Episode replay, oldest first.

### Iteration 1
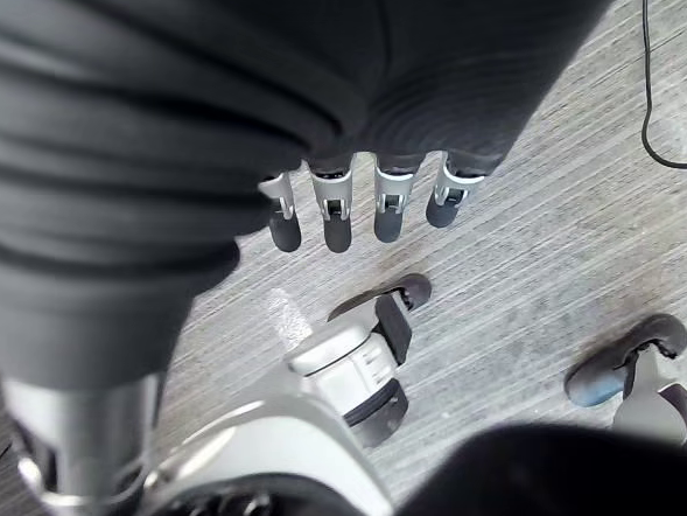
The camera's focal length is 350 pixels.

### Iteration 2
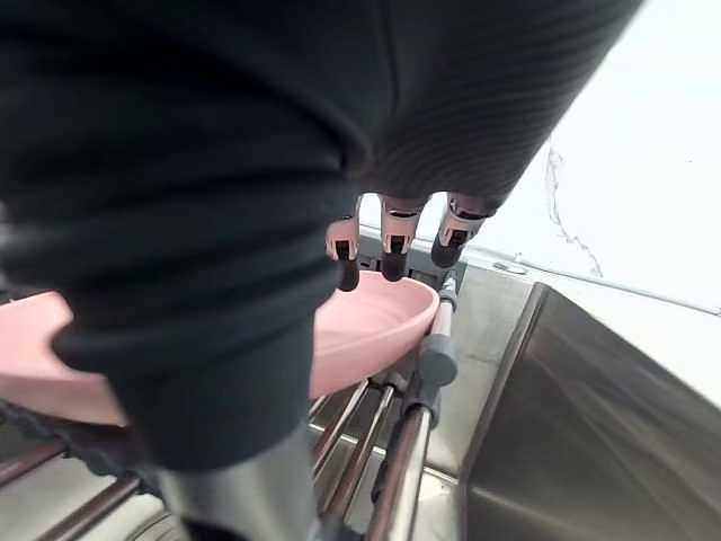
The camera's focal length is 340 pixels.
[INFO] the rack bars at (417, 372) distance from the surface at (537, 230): 337 mm
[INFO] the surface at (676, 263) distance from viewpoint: 347 mm
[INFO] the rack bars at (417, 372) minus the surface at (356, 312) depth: -116 mm
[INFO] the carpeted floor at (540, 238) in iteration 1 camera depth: 527 mm
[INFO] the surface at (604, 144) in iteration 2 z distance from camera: 341 mm
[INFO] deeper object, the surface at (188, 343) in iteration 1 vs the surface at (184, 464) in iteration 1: the surface at (188, 343) in iteration 1
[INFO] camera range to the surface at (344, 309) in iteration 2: 231 mm
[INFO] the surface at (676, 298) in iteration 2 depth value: 353 mm
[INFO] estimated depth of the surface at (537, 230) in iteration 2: 377 mm
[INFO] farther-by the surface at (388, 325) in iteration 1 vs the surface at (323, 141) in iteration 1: 241 mm
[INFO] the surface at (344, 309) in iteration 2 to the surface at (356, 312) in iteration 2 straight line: 10 mm
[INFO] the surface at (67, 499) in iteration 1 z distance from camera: 80 mm
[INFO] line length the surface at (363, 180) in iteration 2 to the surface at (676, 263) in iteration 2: 425 mm
